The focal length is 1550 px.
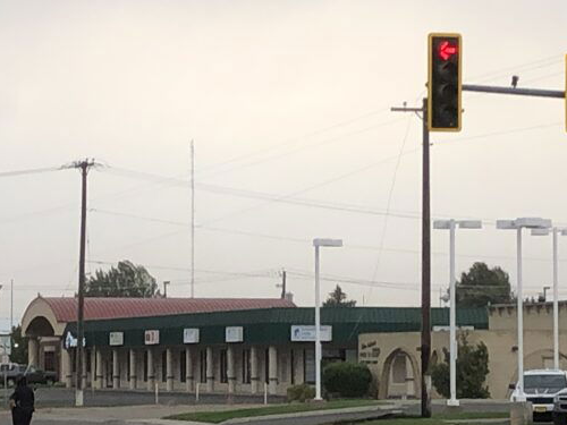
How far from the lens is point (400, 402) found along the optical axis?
2401 inches

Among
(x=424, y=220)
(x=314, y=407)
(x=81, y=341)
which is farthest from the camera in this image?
(x=81, y=341)

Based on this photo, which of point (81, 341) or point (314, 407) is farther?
point (81, 341)

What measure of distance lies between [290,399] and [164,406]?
18.0ft

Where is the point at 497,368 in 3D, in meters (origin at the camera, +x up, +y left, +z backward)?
(-6.92, -9.46, -68.58)

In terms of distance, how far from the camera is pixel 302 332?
7730 cm

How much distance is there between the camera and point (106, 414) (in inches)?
2299

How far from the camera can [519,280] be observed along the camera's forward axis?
2181 inches

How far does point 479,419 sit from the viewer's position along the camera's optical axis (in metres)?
45.3

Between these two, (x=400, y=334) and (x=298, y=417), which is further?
(x=400, y=334)

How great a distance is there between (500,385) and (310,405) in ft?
48.2

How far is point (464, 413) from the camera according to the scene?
163 feet

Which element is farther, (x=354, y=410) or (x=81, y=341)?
(x=81, y=341)

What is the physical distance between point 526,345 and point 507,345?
1.59 m

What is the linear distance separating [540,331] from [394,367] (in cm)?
843

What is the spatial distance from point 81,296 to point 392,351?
1455 cm

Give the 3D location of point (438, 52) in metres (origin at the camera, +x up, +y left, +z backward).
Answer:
(2.51, -2.43, -24.34)

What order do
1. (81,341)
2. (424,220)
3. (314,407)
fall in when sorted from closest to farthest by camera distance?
(424,220), (314,407), (81,341)

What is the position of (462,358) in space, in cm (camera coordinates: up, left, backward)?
(-626, -765, -6637)

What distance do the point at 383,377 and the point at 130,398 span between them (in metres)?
14.5

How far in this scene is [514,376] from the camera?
68.0 metres

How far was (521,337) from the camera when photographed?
54919 mm

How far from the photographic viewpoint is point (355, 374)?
2796 inches
